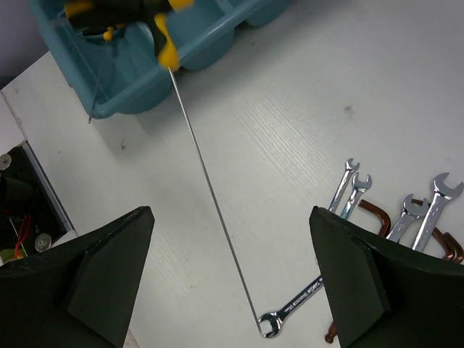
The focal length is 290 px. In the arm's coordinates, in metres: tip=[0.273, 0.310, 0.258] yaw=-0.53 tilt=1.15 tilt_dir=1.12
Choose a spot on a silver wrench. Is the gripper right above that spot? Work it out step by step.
Silver wrench: at (444, 193)
Spot straight below the gripper: (265, 240)
Gap right in the image ≈ 0.225 m
Gap up in the image ≈ 0.052 m
Image right, in the arm's axes = (cos(yaw), sin(yaw)) = (cos(-0.53), sin(-0.53)) = (0.863, -0.506)
Image up, in the arm's axes = (-sin(yaw), cos(yaw)) = (0.506, 0.863)
Move = gap right × image right + gap up × image up = 0.225 × (0.863, -0.506) + 0.052 × (0.506, 0.863) = (0.220, -0.069) m
Goal = tip + move = (0.273, 0.310) + (0.220, -0.069) = (0.493, 0.241) m
Length of the move = √(0.220² + (-0.069)²) = 0.231 m
Lined up (within 0.02 m)? 0.231 ≥ 0.02, so no
